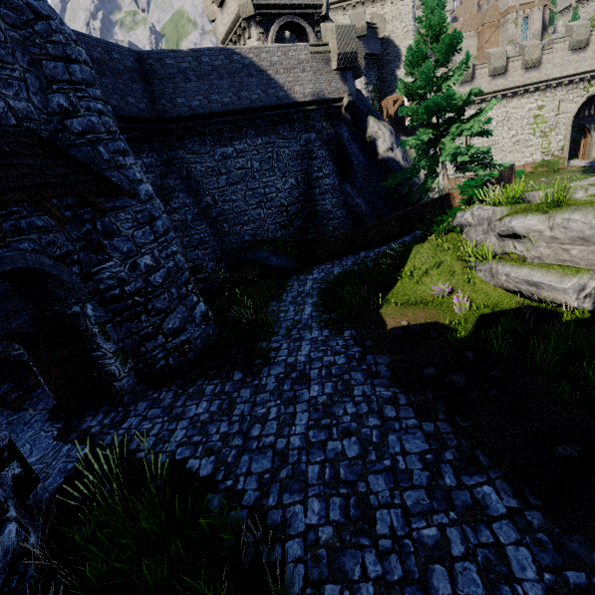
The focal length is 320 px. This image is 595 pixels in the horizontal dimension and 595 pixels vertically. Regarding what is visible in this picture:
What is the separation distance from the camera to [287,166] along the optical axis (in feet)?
59.0

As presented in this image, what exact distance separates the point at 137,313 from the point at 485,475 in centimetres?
871

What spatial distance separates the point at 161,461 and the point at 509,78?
41.0 metres

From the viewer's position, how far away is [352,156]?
18689mm

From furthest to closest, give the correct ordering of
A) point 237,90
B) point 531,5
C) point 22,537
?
point 531,5 > point 237,90 > point 22,537

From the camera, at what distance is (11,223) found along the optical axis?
6242 millimetres

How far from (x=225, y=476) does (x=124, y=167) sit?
27.4 ft

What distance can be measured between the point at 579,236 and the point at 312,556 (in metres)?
8.80

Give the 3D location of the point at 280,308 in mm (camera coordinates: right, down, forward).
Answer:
(-655, 421, 12377)

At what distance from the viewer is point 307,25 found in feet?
66.1

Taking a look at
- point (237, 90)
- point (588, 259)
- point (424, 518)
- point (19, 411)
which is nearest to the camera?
point (424, 518)

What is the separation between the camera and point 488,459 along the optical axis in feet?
16.4

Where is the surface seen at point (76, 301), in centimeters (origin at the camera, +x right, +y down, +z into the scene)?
(-524, 9, 762)

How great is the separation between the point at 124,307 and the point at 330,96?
15.8 meters

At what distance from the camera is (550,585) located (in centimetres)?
355

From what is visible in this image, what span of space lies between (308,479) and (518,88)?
40354 mm

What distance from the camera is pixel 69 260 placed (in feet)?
24.5

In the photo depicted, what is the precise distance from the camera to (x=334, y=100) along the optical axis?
1767 centimetres

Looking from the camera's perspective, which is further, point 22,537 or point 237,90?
point 237,90

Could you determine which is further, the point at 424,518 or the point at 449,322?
the point at 449,322

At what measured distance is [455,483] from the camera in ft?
15.6

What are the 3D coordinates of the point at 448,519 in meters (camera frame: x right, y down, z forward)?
(2.06, 3.02, 4.33)

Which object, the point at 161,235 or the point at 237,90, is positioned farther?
the point at 237,90
